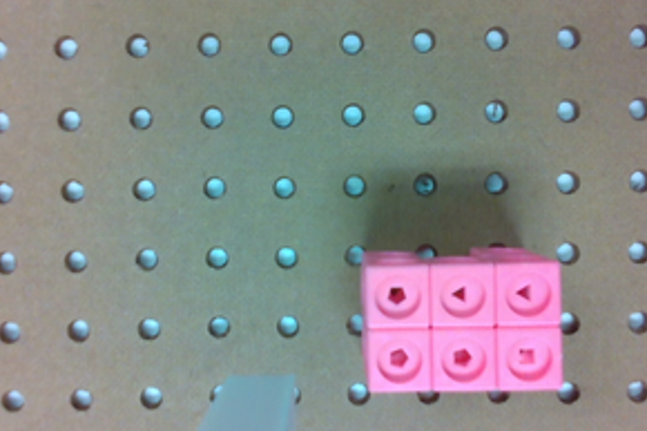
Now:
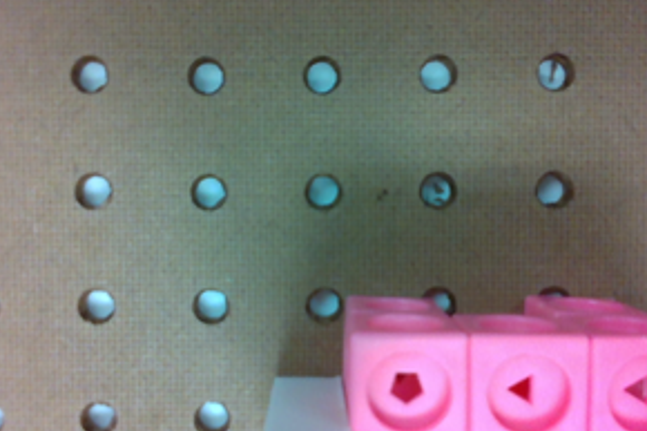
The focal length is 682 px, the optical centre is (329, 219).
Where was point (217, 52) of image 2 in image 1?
[289, 102]
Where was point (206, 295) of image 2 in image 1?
[283, 251]
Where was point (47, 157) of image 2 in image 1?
[187, 167]
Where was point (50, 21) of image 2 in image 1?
[187, 85]
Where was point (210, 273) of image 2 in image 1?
[286, 237]
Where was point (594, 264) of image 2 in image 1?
[522, 229]
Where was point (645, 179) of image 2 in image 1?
[553, 176]
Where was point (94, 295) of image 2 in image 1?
[215, 251]
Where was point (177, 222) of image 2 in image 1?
[265, 206]
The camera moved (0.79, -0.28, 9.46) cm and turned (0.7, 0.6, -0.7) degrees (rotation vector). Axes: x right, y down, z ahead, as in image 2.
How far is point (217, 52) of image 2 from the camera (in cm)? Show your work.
Same point in image 1: (289, 102)
Lens distortion: small
Corrected for the turn = (289, 102) rotated by (-0.7, -0.6, 0.7) degrees = (283, 110)
Shift in x = 283 − 217 = 66 px
Pixels from centre = 283 − 329 = -46 px
Depth = (focal length × move right − pixels from centre × move ahead) / shift = (682 × 0.79 − (-46) × 9.46) / 66 = (538.78 − (-435.16)) / 66 = 973.94 / 66 = 14.8 cm
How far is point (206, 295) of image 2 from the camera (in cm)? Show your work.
Same point in image 1: (283, 251)
Lens distortion: small
Corrected for the turn = (283, 251) rotated by (-0.7, -0.6, 0.7) degrees = (275, 259)
Shift in x = 275 − 206 = 69 px
Pixels from centre = 275 − 329 = -54 px
Depth = (focal length × move right − pixels from centre × move ahead) / shift = (682 × 0.79 − (-54) × 9.46) / 69 = (538.78 − (-510.84)) / 69 = 1049.62 / 69 = 15.2 cm
